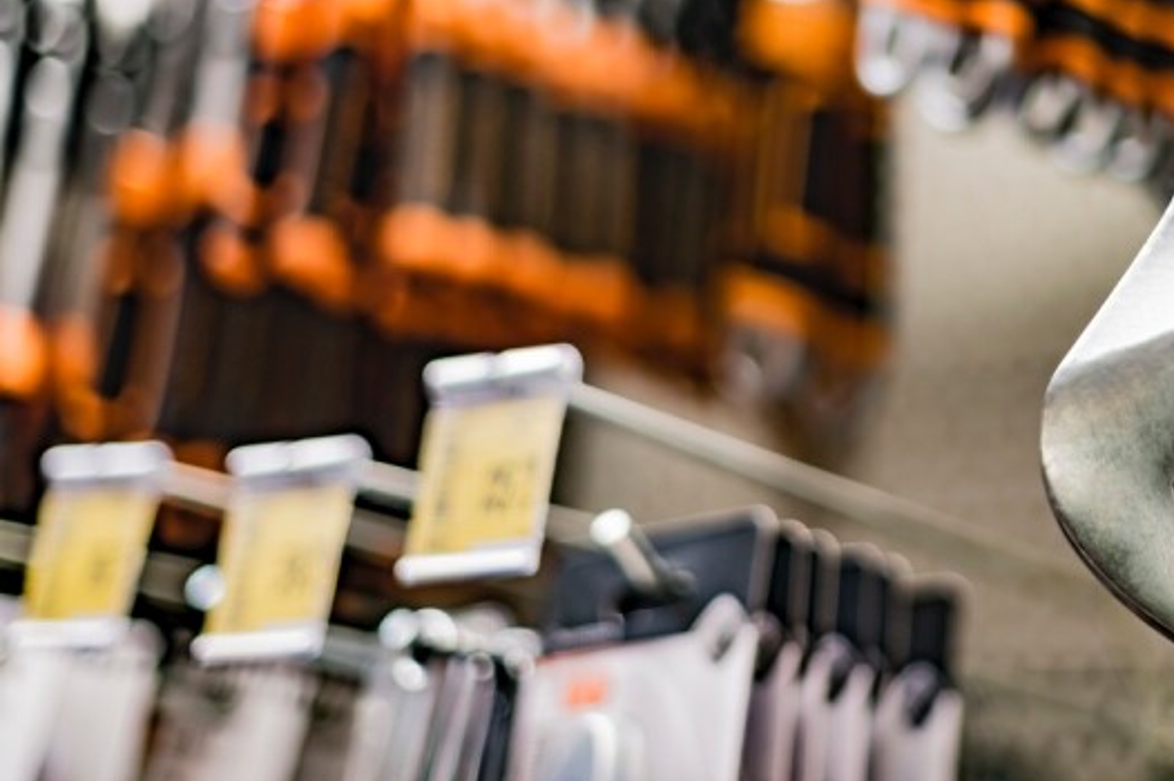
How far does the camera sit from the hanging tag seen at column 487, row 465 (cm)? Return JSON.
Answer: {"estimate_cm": 62.6}
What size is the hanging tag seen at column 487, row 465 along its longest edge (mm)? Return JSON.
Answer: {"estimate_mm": 48}
